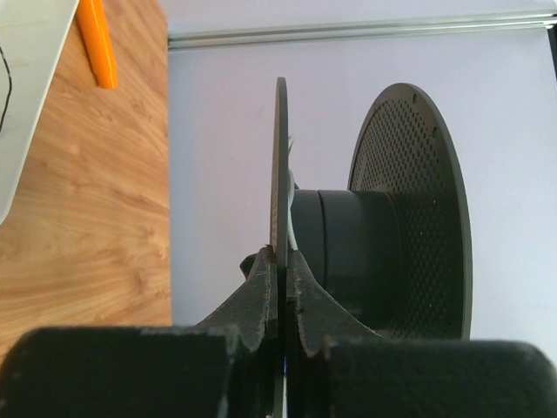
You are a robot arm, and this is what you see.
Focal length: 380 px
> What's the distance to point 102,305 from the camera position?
The camera is separated from point 102,305 by 0.524 metres.
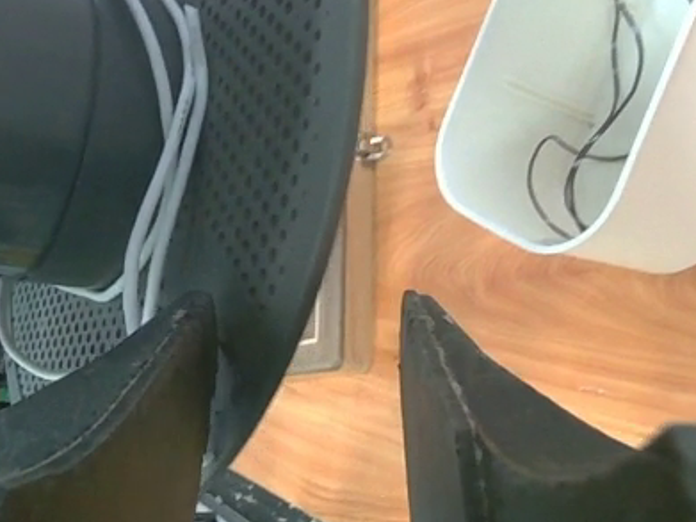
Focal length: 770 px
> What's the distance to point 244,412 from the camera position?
The camera is separated from point 244,412 by 0.138 metres.
